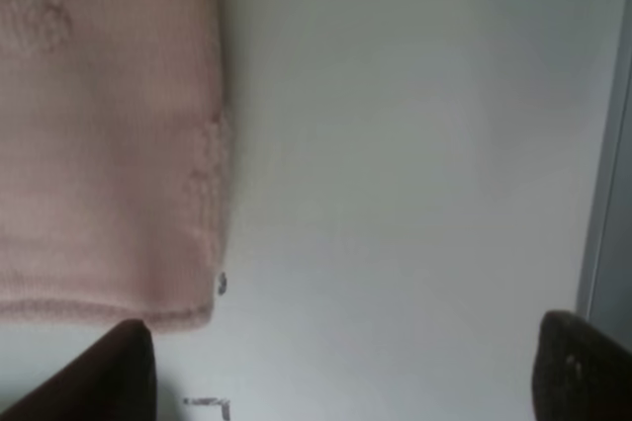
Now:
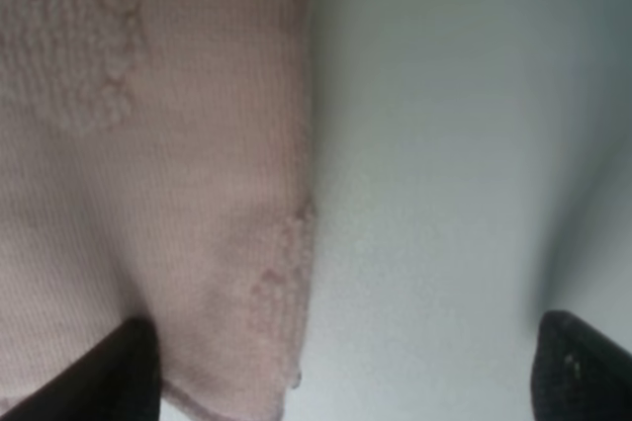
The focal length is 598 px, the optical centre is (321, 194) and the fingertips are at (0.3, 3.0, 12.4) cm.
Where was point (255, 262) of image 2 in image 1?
[182, 163]
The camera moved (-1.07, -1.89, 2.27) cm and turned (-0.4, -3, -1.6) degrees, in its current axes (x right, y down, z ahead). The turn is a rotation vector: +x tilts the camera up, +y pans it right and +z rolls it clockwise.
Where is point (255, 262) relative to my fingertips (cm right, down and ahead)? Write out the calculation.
In image 1: (182, 163)
Lens distortion: small
Without the rotation = (182, 163) rotated by (0.4, 3, 1.6) degrees = (216, 156)
Parallax in y = 156 - 262 = -106 px
Pixels from centre = 156 - 194 = -38 px
Depth = (focal length * move down - pixels from centre * move ahead) / parallax = (598 * (-1.89) - (-38) * 2.27) / (-106) = (-1130.22 - (-86.26)) / (-106) = -1043.96 / (-106) = 9.8 cm
Right of the camera = (x - centre x) * depth / focal length = (255 - 321) * 9.8 / 598 = -1.1 cm
Down from the camera = (y - centre y) * depth / focal length = (262 - 194) * 9.8 / 598 = 1.1 cm
Offset = (right, down, depth) - fingertips = (-1.1, 1.1, 9.8) - (0.3, 3.0, 12.4) = (-1.4, -1.9, -2.6) cm
Between the fingers? no
